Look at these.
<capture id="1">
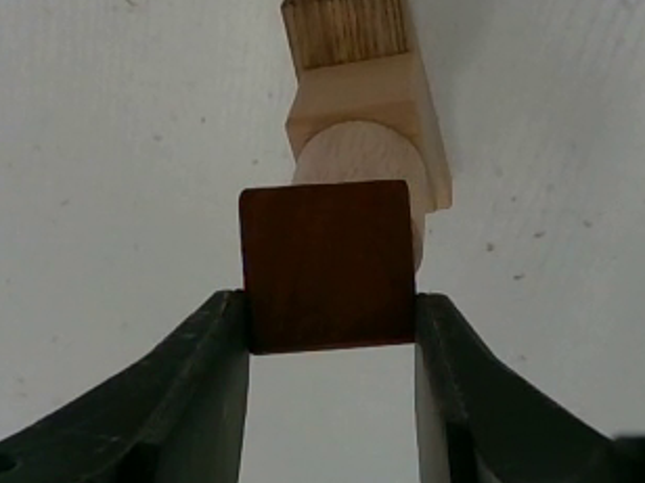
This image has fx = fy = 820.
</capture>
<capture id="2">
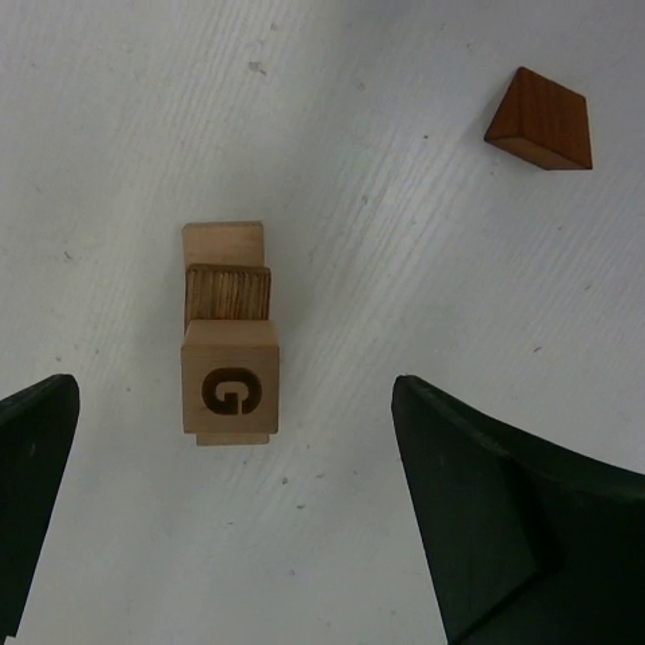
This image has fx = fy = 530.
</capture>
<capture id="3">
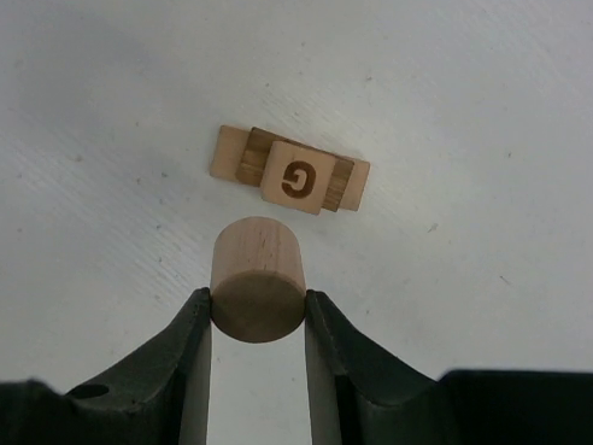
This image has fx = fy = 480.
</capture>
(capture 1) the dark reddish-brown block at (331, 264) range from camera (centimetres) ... 15
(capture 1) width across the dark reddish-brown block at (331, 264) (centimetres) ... 3
